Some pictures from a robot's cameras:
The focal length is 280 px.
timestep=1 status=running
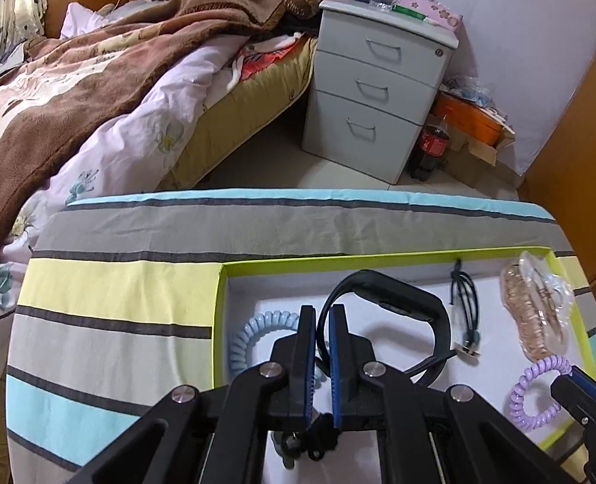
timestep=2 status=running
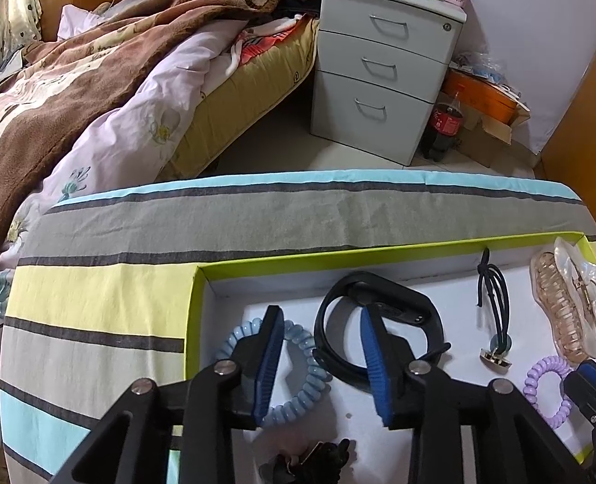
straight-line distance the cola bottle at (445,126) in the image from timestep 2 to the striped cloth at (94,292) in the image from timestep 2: 39.4 inches
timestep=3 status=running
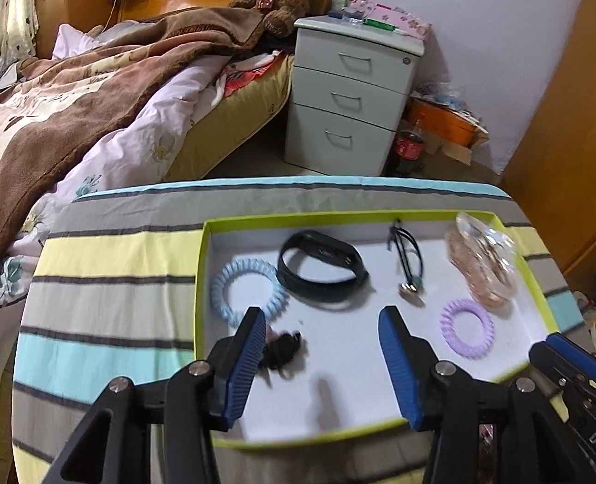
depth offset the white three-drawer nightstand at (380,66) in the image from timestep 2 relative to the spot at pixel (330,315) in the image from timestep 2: 21.1 inches
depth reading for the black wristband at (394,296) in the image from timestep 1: 4.9 inches
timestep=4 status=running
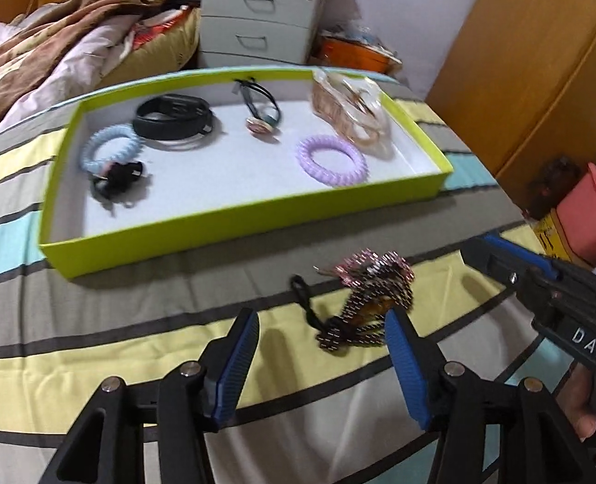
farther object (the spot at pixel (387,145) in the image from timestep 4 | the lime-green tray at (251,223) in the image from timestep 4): The spot at pixel (387,145) in the image from timestep 4
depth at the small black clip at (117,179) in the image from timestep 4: 5.8 inches
